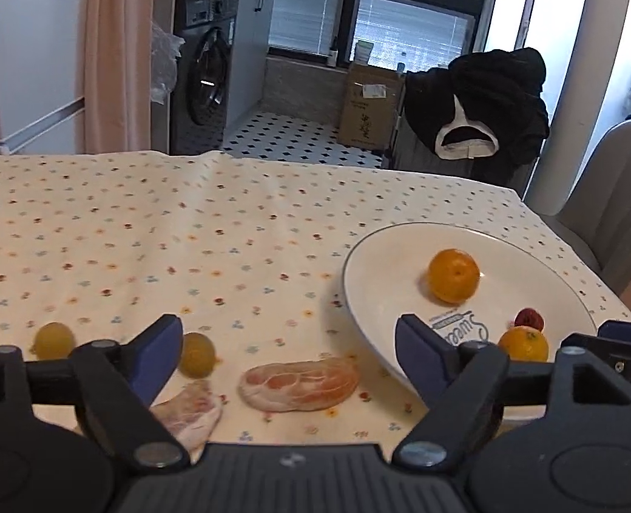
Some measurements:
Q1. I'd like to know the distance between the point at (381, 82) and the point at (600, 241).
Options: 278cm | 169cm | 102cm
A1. 169cm

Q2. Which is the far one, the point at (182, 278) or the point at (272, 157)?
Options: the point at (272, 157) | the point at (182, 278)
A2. the point at (272, 157)

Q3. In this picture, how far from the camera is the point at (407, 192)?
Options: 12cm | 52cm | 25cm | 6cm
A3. 52cm

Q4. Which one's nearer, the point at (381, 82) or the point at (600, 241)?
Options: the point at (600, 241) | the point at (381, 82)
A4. the point at (600, 241)

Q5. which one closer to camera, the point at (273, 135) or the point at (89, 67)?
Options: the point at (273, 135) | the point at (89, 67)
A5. the point at (89, 67)

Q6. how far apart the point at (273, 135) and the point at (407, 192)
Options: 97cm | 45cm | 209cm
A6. 209cm

